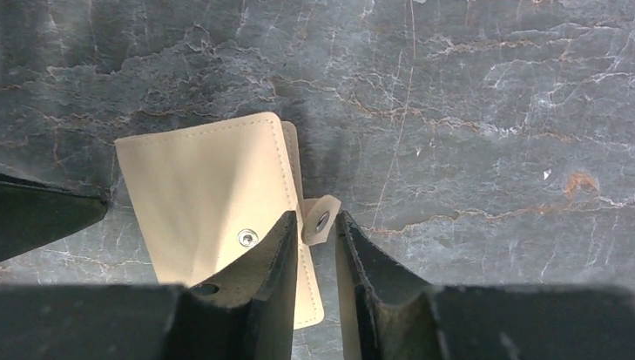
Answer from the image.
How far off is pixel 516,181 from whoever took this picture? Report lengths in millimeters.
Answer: 197 millimeters
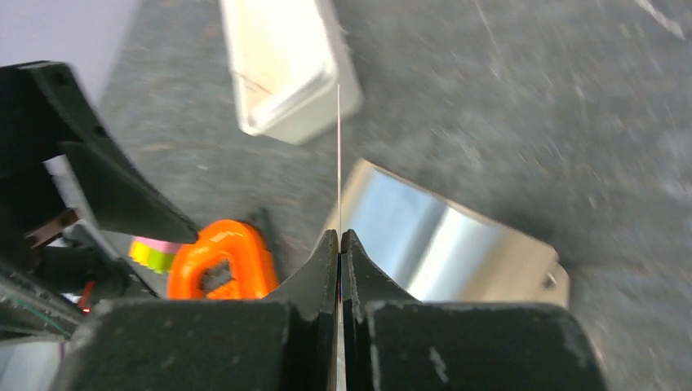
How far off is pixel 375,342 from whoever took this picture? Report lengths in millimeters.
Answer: 32 millimeters
